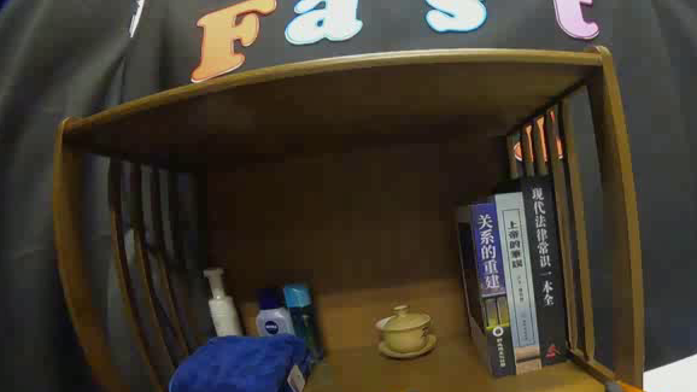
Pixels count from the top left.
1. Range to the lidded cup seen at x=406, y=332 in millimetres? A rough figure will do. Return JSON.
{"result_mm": 610}
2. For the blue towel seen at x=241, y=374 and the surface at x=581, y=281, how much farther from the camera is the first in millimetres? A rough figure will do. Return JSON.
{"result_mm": 79}
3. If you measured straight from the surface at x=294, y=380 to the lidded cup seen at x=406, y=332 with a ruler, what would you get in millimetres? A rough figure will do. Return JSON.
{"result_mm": 209}
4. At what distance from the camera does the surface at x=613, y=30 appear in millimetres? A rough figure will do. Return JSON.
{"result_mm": 1212}
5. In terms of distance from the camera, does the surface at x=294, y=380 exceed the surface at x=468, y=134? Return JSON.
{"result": false}
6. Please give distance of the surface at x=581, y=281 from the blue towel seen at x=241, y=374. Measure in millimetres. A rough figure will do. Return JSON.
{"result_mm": 478}
